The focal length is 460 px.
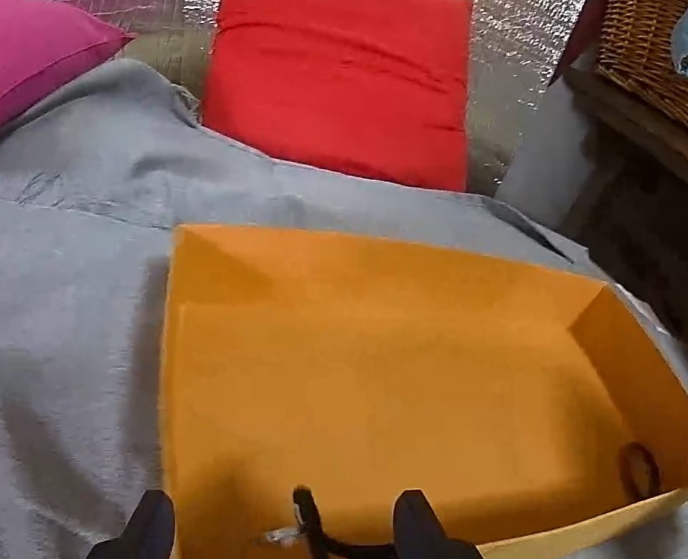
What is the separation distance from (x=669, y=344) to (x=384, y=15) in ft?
1.998

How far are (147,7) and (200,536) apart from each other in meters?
0.796

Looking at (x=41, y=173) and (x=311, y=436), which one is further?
(x=41, y=173)

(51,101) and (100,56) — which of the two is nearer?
(51,101)

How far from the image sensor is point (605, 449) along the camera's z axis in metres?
0.287

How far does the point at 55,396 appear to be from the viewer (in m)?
0.200

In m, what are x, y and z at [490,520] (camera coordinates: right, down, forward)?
(0.084, 0.125, 0.214)

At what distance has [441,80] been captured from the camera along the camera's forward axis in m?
0.660

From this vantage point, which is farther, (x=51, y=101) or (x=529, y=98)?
(x=529, y=98)

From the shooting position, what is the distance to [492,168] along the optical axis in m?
0.913

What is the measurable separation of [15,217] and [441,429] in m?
0.346

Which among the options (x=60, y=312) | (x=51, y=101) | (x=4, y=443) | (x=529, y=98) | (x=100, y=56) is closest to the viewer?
(x=4, y=443)

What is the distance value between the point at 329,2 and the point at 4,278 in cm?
60.2

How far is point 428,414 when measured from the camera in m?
0.260

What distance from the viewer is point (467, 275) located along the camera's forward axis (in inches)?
12.85

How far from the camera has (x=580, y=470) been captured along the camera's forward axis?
0.262 meters

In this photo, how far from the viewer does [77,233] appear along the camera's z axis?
0.301 m

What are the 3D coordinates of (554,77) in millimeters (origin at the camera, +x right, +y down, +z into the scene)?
(434, -433, 804)

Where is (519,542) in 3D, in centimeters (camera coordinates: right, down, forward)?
(7.1, 9.5, 14.4)

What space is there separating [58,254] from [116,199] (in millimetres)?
71

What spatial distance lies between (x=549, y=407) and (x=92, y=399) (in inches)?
11.86

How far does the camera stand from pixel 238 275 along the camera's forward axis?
0.277 metres

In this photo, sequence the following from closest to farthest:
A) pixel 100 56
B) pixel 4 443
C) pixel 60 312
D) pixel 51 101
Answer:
pixel 4 443
pixel 60 312
pixel 51 101
pixel 100 56
